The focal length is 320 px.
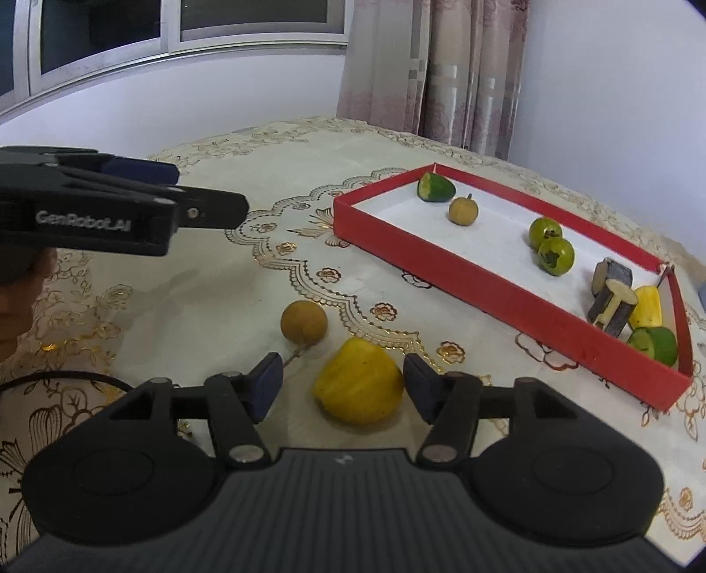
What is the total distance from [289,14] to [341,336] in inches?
42.13

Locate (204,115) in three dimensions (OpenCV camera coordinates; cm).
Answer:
(-43.3, -51.3, 87.2)

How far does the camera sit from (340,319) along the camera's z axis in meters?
0.210

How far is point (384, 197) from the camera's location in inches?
12.85

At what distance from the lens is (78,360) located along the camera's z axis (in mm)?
152

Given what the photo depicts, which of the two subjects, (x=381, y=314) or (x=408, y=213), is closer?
(x=381, y=314)

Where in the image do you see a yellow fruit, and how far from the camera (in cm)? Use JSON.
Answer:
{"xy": [360, 382], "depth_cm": 12.6}

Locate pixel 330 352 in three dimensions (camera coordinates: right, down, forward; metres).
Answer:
(-0.007, 0.042, 0.188)

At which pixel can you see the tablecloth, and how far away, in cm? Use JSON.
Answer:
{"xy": [247, 282], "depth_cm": 23.6}

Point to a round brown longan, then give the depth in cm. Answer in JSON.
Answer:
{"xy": [303, 322], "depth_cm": 18.3}

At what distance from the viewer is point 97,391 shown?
0.450 ft

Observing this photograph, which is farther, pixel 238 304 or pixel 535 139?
pixel 535 139

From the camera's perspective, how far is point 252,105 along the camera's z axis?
90.8cm

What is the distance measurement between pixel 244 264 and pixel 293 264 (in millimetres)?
40

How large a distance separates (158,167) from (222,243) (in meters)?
0.101

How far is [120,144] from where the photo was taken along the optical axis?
0.803 metres

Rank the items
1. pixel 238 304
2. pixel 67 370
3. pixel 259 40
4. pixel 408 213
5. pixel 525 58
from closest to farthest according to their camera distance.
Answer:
pixel 67 370
pixel 238 304
pixel 408 213
pixel 259 40
pixel 525 58

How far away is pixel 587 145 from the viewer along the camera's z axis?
83.7 cm

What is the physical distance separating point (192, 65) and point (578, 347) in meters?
1.108

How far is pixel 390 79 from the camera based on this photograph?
31.77 inches
